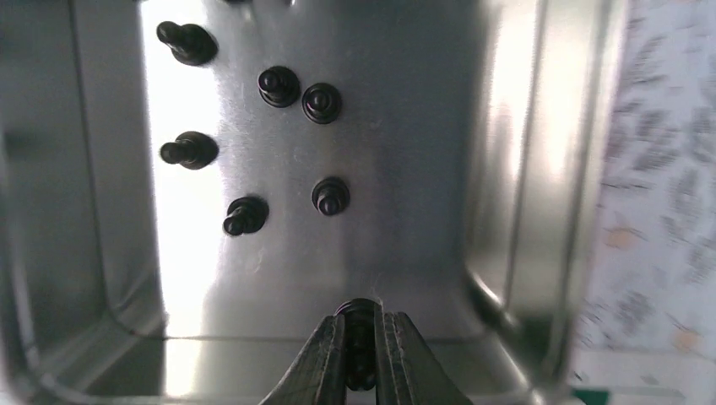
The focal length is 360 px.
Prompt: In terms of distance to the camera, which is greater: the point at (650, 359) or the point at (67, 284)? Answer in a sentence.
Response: The point at (650, 359) is more distant.

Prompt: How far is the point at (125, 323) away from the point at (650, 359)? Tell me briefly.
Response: ~10.0 in

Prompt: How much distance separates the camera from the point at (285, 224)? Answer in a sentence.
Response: It's about 6.1 in away.

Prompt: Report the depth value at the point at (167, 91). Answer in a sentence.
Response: I'd estimate 5.6 in.

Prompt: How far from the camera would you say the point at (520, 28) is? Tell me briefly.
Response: Estimated at 5.7 in.

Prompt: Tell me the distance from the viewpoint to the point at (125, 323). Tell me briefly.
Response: 6.4 in from the camera.

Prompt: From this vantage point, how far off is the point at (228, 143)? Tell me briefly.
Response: Maybe 5.8 in.

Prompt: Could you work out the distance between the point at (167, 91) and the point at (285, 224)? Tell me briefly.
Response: 2.8 in or so.

